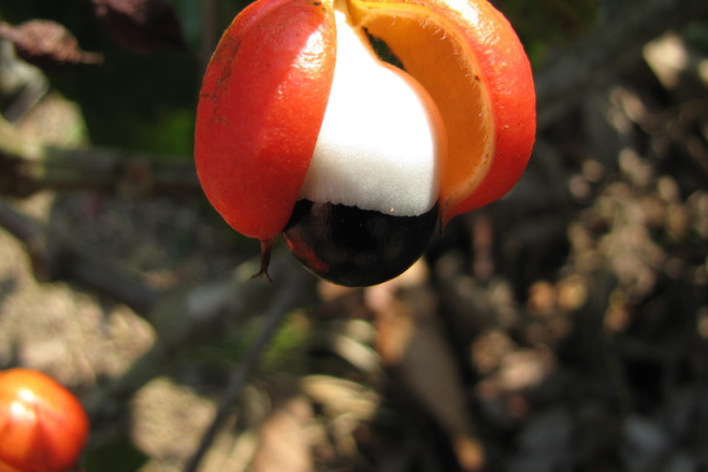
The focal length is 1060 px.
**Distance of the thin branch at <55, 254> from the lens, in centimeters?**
I'd say 16 centimeters.

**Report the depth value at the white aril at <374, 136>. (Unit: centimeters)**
I'd estimate 7 centimeters.

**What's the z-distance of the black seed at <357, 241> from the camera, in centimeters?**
I'd estimate 8 centimeters.

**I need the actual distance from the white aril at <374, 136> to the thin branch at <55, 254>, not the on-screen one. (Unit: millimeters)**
Approximately 102 millimeters.

